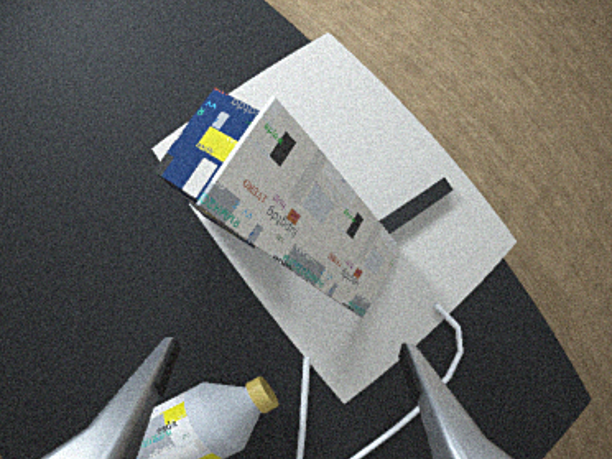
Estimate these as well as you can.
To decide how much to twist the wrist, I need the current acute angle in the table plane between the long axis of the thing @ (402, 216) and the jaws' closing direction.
33 degrees.

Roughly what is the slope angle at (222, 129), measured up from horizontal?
0 degrees.

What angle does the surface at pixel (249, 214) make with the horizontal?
49 degrees.

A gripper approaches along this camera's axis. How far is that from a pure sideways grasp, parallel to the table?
80 degrees.

